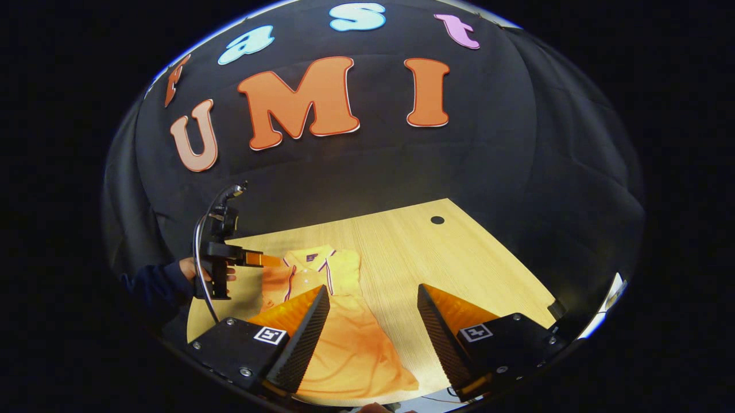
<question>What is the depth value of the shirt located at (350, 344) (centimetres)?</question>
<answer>The shirt located at (350, 344) has a depth from the camera of 27.5 centimetres.</answer>
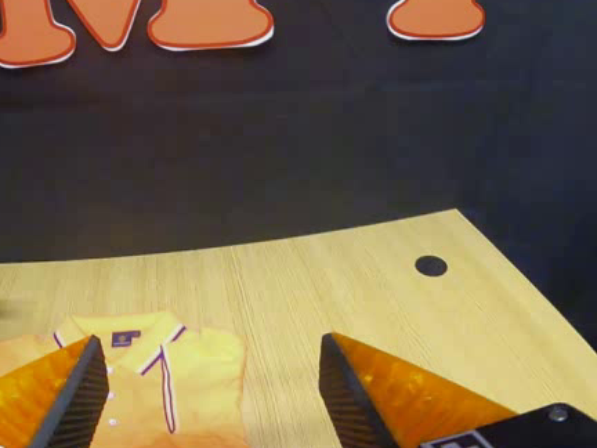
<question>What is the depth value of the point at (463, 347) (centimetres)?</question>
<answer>The point at (463, 347) has a depth from the camera of 53.5 centimetres.</answer>
